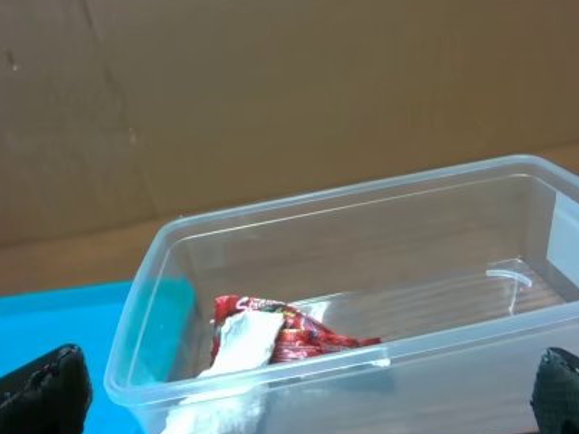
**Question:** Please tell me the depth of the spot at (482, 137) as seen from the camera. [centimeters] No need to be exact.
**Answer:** 63 centimeters

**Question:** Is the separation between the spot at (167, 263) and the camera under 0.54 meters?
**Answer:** yes

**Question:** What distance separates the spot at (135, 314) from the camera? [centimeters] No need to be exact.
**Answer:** 30 centimeters

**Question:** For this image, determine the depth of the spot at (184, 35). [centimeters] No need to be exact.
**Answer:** 54 centimeters

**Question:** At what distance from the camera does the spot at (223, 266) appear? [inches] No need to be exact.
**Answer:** 16 inches

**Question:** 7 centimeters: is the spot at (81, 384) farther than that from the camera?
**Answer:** yes

